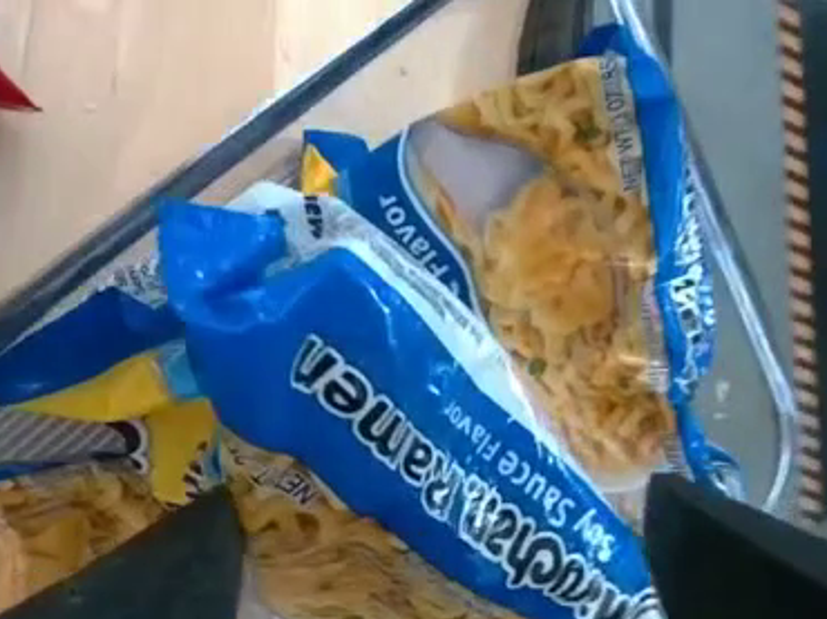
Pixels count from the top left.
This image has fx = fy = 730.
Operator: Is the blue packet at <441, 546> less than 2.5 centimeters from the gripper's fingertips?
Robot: Yes.
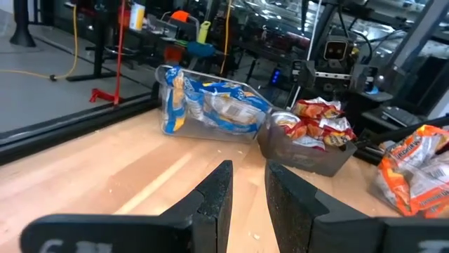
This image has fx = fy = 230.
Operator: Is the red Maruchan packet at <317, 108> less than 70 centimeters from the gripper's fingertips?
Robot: Yes.
